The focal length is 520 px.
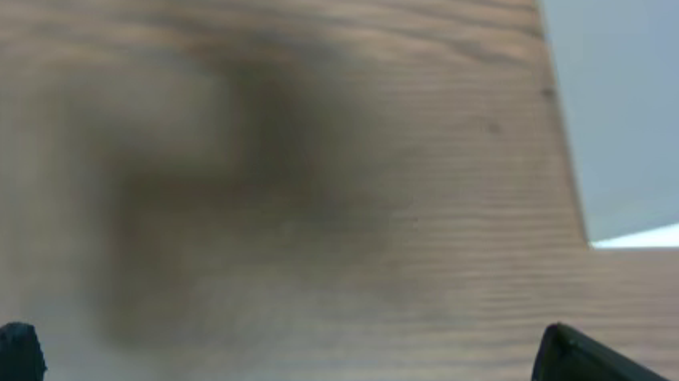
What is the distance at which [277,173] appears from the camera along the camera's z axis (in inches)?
9.30

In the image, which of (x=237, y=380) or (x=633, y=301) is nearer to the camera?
(x=237, y=380)

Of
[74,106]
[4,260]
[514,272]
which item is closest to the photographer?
[4,260]

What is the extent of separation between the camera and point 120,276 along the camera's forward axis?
0.209 metres

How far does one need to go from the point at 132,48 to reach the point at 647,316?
272 millimetres

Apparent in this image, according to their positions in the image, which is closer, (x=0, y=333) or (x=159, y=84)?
(x=0, y=333)

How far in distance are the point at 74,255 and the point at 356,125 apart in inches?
5.48

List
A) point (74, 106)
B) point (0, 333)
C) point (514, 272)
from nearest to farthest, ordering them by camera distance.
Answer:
point (0, 333) → point (74, 106) → point (514, 272)

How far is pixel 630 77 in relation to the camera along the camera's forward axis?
0.761 ft

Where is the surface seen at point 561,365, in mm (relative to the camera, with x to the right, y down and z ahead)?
(40, 32, 100)

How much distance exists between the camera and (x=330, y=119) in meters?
0.249

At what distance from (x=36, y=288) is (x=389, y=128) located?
17.2 centimetres

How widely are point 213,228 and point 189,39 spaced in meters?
0.094

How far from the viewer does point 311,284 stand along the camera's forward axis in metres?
0.228

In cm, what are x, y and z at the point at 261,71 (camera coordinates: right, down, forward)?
(-3.8, -5.8, 24.7)

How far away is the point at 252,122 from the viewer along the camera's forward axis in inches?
9.44

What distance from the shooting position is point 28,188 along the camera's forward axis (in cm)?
20.9

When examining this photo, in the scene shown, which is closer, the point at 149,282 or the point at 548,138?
the point at 149,282

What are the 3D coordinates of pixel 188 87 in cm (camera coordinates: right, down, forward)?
(-7.1, -4.9, 23.7)

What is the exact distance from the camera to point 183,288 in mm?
214

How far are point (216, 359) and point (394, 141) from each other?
12.7 cm

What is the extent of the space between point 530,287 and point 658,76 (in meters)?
0.103

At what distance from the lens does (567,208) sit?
266 millimetres
